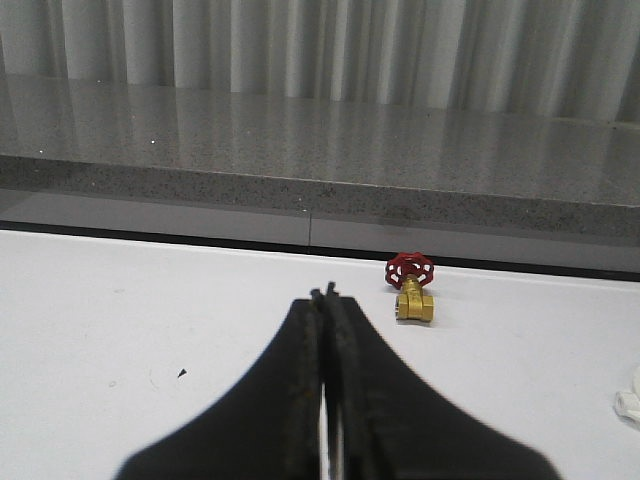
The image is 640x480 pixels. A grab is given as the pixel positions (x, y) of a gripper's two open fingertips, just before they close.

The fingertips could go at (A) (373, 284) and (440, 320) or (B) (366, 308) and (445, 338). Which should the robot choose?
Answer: A

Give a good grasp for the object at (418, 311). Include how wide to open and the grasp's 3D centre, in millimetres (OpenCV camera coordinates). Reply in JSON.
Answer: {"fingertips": [[368, 271], [450, 282]], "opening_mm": 86, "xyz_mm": [95, 63, 525]}

